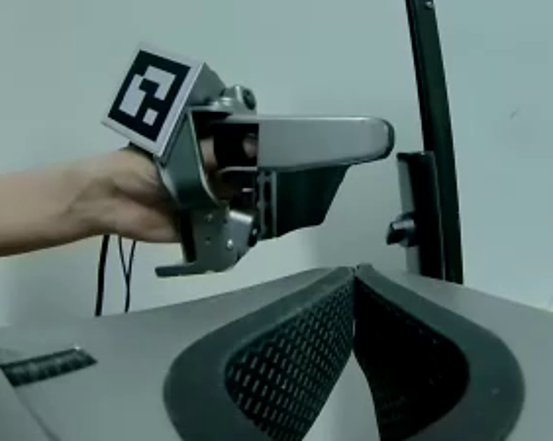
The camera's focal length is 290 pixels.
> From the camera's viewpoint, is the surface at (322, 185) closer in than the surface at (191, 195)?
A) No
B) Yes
A
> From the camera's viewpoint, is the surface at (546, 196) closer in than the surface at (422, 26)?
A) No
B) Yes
A
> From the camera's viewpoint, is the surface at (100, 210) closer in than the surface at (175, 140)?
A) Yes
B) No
B
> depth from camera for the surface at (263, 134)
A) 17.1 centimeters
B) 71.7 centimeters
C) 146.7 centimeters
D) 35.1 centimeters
A
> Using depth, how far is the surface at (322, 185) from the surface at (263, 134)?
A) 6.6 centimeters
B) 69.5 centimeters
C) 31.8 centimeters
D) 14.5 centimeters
A
